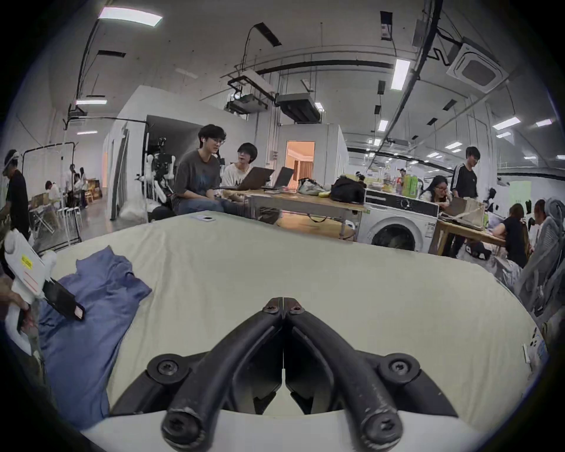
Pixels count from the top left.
The picture puts the spot at pixel (249, 202) at a depth of 1.39 m.
The distance from the camera to the spot at pixel (207, 288) is 0.36 m.
From where the picture was taken, the spot at pixel (244, 200) is about 1.46 m away.
The distance of the spot at pixel (207, 288) from the spot at pixel (184, 109) is about 4.97 m.
